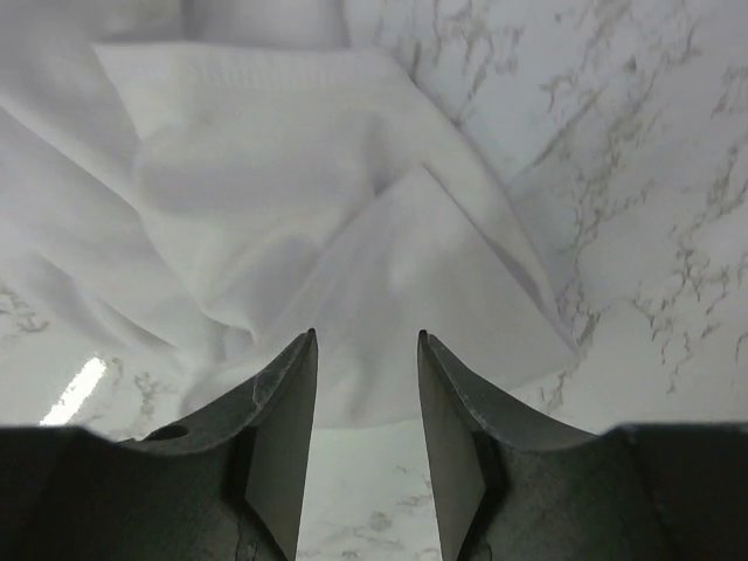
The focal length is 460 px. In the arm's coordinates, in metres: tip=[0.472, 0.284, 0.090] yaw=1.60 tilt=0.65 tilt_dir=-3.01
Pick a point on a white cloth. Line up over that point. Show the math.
White cloth: pixel (214, 201)
Spot straight below the gripper: (377, 297)
Offset right in the image ≈ -0.067 m
Offset up in the image ≈ 0.045 m
Image right, in the arm's axes = (cos(yaw), sin(yaw)) = (cos(1.60), sin(1.60)) = (-0.029, 1.000)
Image up, in the arm's axes = (-sin(yaw), cos(yaw)) = (-1.000, -0.029)
Move = offset right × image right + offset up × image up = -0.067 × (-0.029, 1.000) + 0.045 × (-1.000, -0.029) = (-0.043, -0.068) m
Target = tip + move = (0.472, 0.284) + (-0.043, -0.068) = (0.429, 0.216) m
Length of the move = √((-0.043)² + (-0.068)²) = 0.080 m
Lined up to begin with (within 0.02 m)? 0.080 ≥ 0.02, so no
